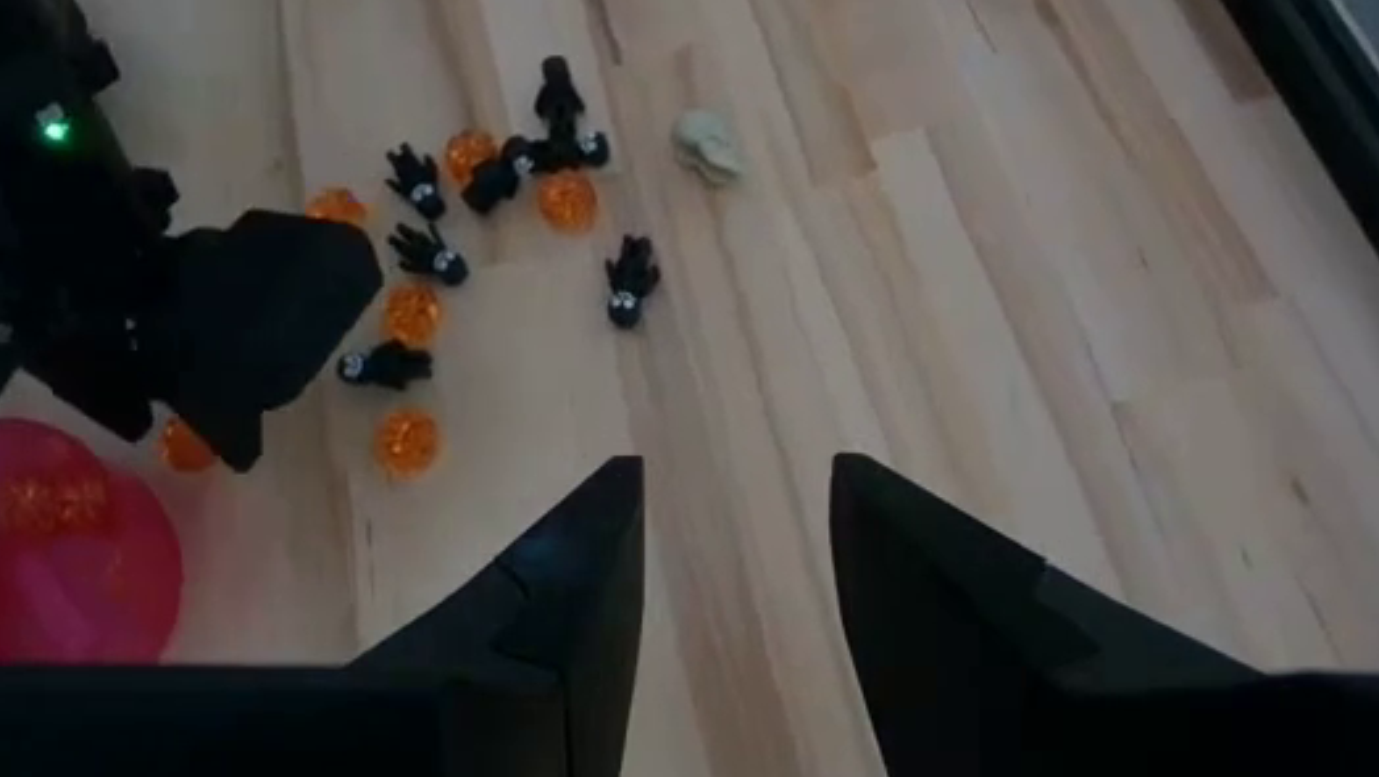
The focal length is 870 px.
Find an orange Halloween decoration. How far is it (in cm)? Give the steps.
Pixel: (411, 441)
Edges: (382, 467), (431, 419)
Size in pixels = √((431 − 382)² + (467 − 419)²) = 69 px
Real size ≈ 2.5 cm
Distance = focal length × real size ÷ size in pixels = 870 × 2.5 ÷ 69 = 31.5 cm
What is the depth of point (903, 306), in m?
0.322
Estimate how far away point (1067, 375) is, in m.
0.306
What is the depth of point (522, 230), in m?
0.352
